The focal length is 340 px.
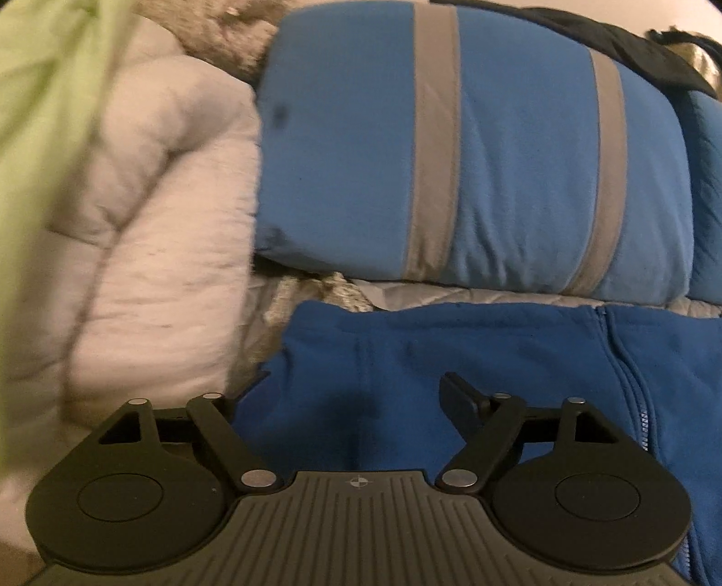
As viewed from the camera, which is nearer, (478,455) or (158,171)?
(478,455)

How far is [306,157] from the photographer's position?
11.38 inches

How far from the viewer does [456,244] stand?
12.77 inches

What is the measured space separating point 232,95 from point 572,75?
344 mm

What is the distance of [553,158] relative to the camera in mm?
278

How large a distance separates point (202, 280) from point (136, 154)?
0.303 feet

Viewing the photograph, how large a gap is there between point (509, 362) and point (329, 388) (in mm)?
116

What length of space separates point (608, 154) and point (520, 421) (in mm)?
349

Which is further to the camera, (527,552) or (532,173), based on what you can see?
(532,173)

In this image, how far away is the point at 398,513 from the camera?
0.050m

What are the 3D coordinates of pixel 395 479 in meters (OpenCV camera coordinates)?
(0.007, 0.038, 0.060)

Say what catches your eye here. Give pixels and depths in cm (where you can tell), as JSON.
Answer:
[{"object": "royal-blue zip-front garment", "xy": [453, 361], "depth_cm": 20.2}, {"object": "light green cloth", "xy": [33, 133]}]

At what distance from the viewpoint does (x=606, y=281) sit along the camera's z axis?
1.064 feet

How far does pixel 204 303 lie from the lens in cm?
20.3

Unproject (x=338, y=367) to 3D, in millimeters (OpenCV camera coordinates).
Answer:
(-14, 46, 202)

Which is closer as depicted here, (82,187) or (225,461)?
(225,461)

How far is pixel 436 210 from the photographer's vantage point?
306 millimetres

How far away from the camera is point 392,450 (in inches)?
6.07
